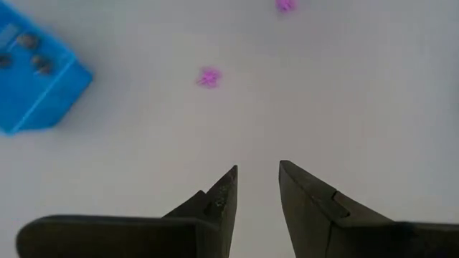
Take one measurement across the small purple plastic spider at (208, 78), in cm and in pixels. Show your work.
Real size ~ 2.6 cm
Opposite edges: (205, 86), (213, 68)
Size in pixels = sqrt((213 - 205)**2 + (86 - 68)**2) = 20 px
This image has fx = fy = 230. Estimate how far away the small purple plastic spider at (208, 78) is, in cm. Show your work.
Depth = focal length * real size / size in pixels = 230 * 2.6 / 20 = 29.9 cm
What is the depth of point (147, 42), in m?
0.306
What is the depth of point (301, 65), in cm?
29.2
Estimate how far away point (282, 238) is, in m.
0.272
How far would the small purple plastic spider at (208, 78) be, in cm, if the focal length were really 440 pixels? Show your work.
Depth = focal length * real size / size in pixels = 440 * 2.6 / 20 = 57.2 cm
